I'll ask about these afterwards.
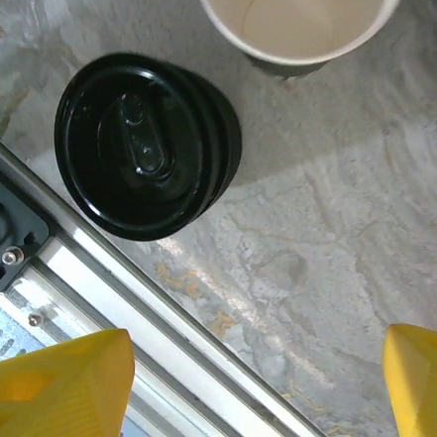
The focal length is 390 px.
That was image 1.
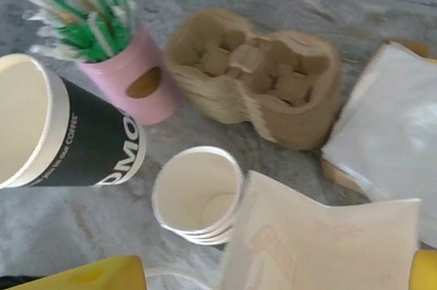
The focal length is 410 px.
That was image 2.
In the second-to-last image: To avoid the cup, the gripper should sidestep left.
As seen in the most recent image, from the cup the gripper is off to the right.
